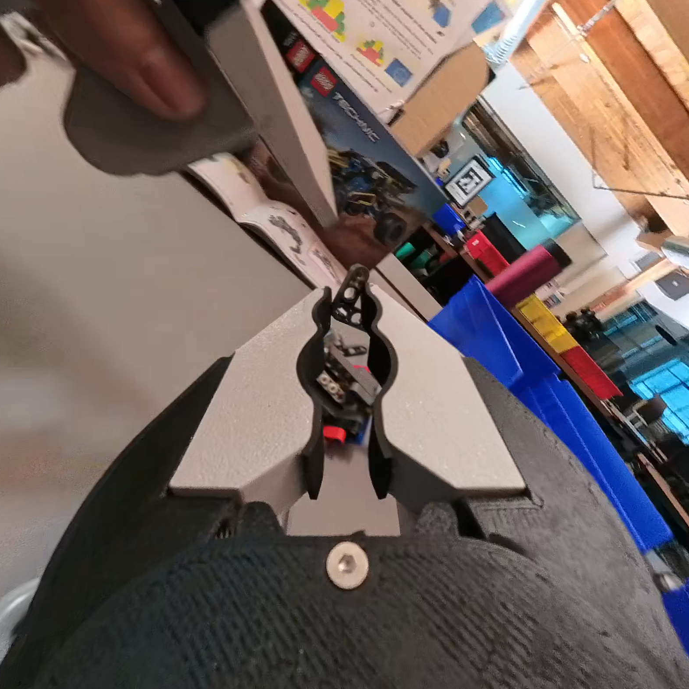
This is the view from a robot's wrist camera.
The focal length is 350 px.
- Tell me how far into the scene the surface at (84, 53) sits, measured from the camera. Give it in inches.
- Looks like 3.0 inches.
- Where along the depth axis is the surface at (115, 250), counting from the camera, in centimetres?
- Depth: 19.3 centimetres.
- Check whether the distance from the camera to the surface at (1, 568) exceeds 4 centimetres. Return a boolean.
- true
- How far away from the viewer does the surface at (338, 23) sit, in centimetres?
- The camera is 41.3 centimetres from the surface at (338, 23).
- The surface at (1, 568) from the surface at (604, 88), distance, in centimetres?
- Around 688.0 centimetres, point to point.
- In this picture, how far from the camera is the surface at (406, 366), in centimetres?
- I'd estimate 9.2 centimetres.
